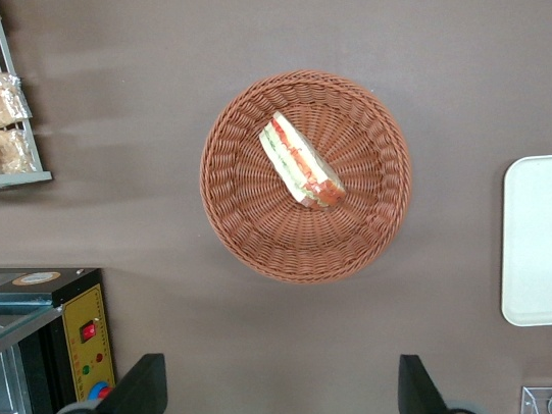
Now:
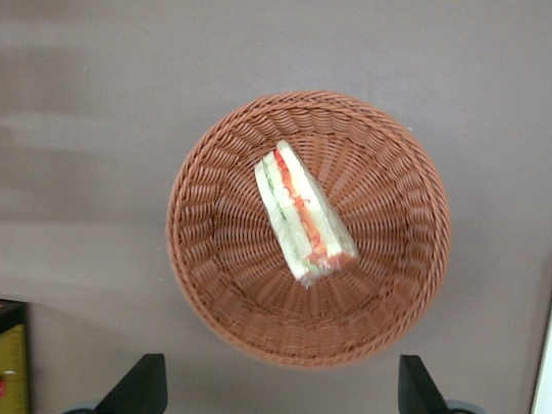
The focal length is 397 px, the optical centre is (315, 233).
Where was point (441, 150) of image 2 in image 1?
[398, 103]
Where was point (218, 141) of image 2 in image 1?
[230, 118]
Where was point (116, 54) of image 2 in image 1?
[145, 67]
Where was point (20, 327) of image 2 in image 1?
[98, 286]
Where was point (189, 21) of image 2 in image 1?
[196, 34]
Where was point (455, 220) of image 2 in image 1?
[417, 156]
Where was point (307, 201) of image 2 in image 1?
[300, 149]
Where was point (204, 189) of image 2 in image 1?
[224, 157]
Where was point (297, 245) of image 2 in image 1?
[296, 179]
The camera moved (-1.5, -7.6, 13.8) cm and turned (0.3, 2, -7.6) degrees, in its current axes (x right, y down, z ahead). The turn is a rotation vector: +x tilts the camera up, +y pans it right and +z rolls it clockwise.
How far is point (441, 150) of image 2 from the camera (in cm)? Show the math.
Match in image 1: (398, 103)
Lens distortion: small
Without the rotation = (398, 103) rotated by (-0.3, -2, 7.6) degrees = (400, 117)
Shift in x = 400 - 441 = -41 px
Pixels from centre = 400 - 315 = 85 px
Depth = (focal length * move right - pixels from centre * move ahead) / shift = (397 * (-1.5) - 85 * 13.8) / (-41) = (-595.5 - 1173) / (-41) = -1768.5 / (-41) = 43.1 cm
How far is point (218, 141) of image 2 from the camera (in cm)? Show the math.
Match in image 1: (230, 118)
Lens distortion: small
Without the rotation = (230, 118) rotated by (-0.3, -2, 7.6) degrees = (232, 108)
Shift in y = 108 - 141 = -33 px
Pixels from centre = 108 - 233 = -125 px
Depth = (focal length * move down - pixels from centre * move ahead) / shift = (397 * (-7.6) - (-125) * 13.8) / (-33) = (-3017.2 - (-1725)) / (-33) = -1292.2 / (-33) = 39.2 cm
